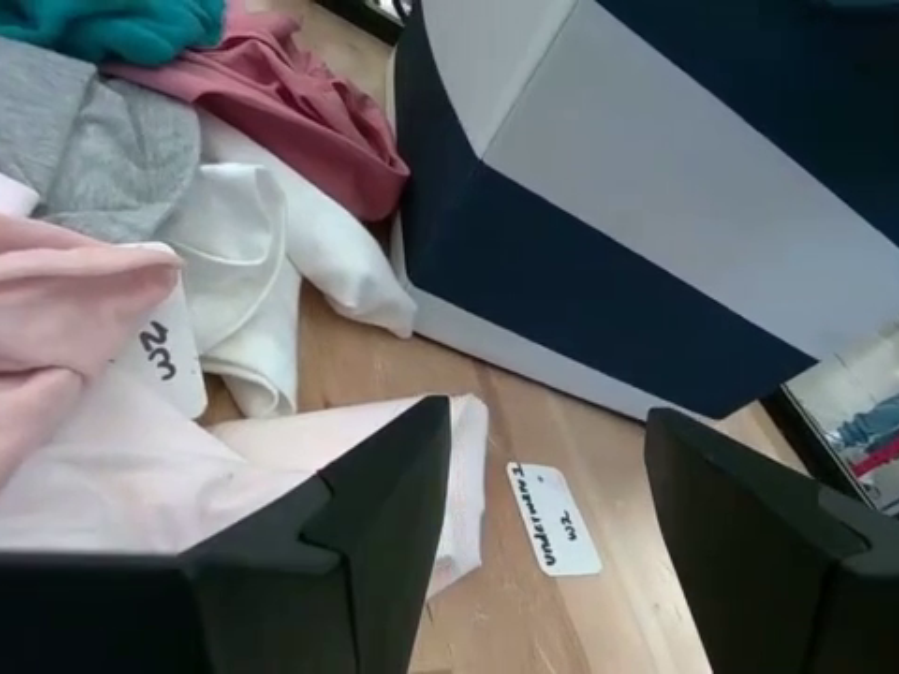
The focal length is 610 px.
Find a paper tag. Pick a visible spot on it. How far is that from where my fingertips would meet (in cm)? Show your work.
Where the fingertips would meet: pixel (543, 442), depth ≈ 10.9 cm
Paper tag: pixel (549, 521), depth ≈ 25.4 cm
Forward = object depth - fingertip depth = 25.4 - 10.9 = 14.5 cm
Right of the fingertips ≈ 1.7 cm
Down from the fingertips ≈ 5.8 cm
Total distance = √(forward² + right² + down²) = √(14.5² + 1.7² + 5.8²) = 15.7 cm
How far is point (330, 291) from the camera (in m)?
0.238
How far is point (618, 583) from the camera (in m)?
0.255
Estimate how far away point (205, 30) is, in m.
0.231
